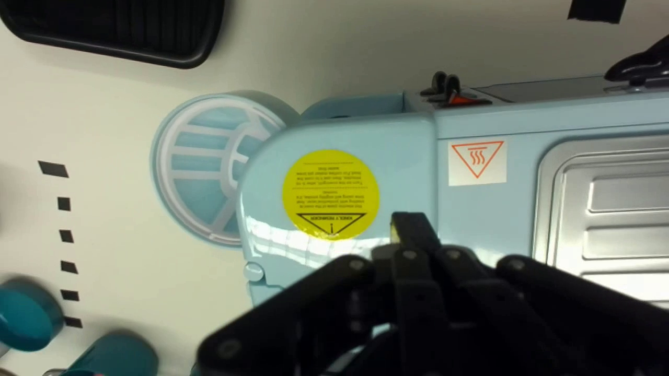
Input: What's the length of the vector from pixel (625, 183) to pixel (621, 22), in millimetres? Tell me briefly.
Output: roughly 246 mm
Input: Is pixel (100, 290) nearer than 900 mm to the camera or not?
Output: yep
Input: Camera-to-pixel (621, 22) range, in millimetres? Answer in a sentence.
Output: The camera is 390 mm from pixel (621, 22).
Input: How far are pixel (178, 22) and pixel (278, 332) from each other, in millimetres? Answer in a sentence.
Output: I'd say 435 mm.
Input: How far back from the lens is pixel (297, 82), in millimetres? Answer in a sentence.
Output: I'd say 442 mm.
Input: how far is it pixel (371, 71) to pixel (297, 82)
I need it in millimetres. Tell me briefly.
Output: Approximately 85 mm.
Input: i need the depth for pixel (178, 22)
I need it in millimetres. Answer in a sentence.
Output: The depth is 430 mm.
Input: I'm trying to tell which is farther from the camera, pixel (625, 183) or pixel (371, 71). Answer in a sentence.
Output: That would be pixel (371, 71).
